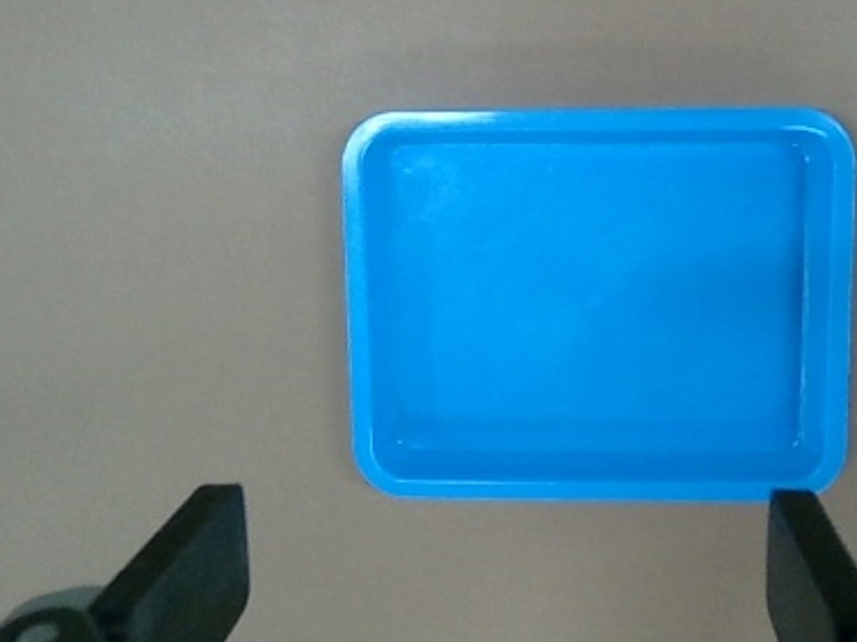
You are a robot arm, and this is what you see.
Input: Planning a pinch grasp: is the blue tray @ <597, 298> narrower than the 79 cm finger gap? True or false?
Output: True.
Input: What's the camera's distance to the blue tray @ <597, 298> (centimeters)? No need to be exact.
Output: 61
